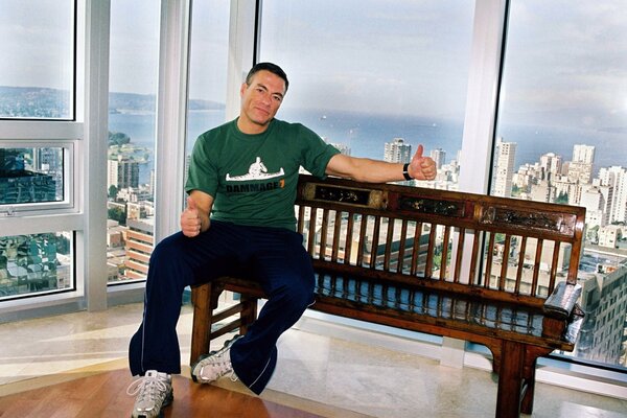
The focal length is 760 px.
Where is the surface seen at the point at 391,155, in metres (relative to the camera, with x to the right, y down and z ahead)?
(0.37, -0.26, 3.67)

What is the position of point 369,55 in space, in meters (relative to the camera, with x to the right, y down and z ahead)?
(0.27, -0.73, 3.66)

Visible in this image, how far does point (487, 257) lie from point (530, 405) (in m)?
0.62

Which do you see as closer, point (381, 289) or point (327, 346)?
point (381, 289)

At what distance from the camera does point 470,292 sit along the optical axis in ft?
10.4

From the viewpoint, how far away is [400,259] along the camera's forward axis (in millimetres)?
3295

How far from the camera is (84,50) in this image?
12.3 feet

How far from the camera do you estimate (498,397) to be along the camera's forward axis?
2.69 metres

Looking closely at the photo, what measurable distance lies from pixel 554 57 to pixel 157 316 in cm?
196

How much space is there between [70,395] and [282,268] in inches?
38.0

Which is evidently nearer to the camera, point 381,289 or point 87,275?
point 381,289

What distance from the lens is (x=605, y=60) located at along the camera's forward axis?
318 cm

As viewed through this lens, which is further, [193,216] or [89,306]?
[89,306]

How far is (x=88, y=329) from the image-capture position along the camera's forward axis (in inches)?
146

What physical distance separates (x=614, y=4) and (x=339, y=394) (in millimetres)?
1958

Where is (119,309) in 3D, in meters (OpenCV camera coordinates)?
(-1.02, 0.53, 4.02)

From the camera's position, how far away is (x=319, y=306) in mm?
3021

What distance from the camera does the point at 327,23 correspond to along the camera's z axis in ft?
12.3

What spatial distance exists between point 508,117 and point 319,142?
2.82ft

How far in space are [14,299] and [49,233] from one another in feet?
1.19

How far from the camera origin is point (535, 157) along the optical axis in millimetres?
3350
